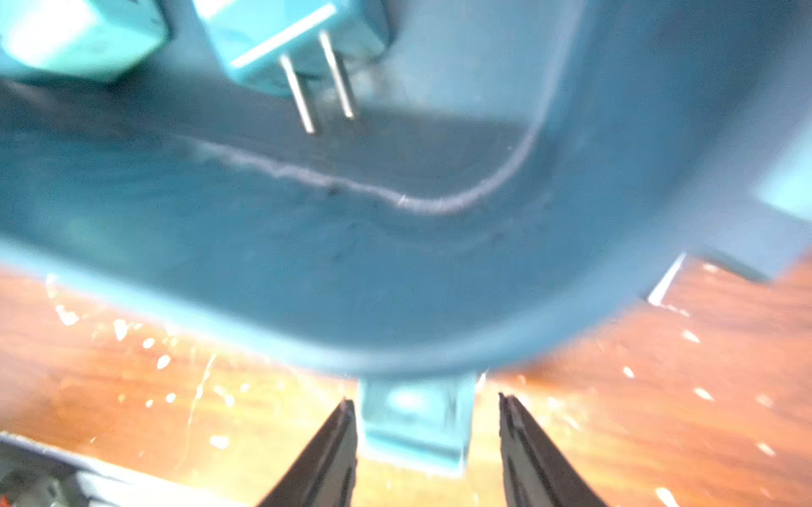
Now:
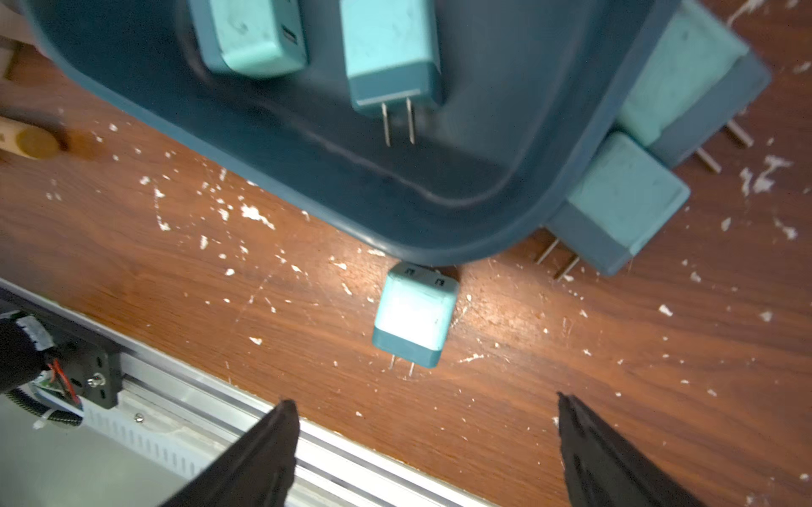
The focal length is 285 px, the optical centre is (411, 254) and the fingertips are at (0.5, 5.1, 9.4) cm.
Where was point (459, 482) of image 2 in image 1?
out of view
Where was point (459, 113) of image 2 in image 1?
[424, 50]
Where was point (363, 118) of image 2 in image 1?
[272, 100]
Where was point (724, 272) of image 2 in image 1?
out of view
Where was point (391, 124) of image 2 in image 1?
[313, 95]
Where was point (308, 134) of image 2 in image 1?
[204, 147]
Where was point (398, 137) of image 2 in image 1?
[331, 117]
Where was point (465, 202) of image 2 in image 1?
[463, 199]
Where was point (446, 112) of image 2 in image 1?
[402, 55]
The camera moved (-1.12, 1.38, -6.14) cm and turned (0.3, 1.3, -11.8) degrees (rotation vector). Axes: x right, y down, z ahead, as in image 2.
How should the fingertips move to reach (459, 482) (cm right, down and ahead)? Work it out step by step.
Same point in image 1: out of view, so can't triangulate
Depth ≈ 20.7 cm
Right of the camera ≈ 3.4 cm
Down from the camera ≈ 15.5 cm
From the fingertips = (right, down, depth) - fingertips = (3.4, 15.5, 20.7) - (0.5, 5.1, 9.4) = (2.9, 10.4, 11.3) cm
If I closed now, would that point be between the fingertips? no
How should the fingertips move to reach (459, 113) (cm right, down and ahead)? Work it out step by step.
Same point in image 1: (424, 50)
Lens distortion: small
Corrected for the turn = (424, 50) rotated by (-0.3, -1.3, 11.8) degrees = (459, 59)
Shift in y = 59 - 113 = -54 px
Pixels from centre = 59 - 254 = -195 px
Depth = (focal length * move down - pixels from centre * move ahead) / shift = (285 * 1.38 - (-195) * (-6.14)) / (-54) = (393.3 - 1197.3) / (-54) = -804 / (-54) = 14.9 cm
Right of the camera ≈ 2.5 cm
Down from the camera ≈ -6.9 cm
From the fingertips = (right, down, depth) - fingertips = (2.5, -6.9, 14.9) - (0.5, 5.1, 9.4) = (2.0, -12.0, 5.5) cm
If I closed now, would that point be between the fingertips? no
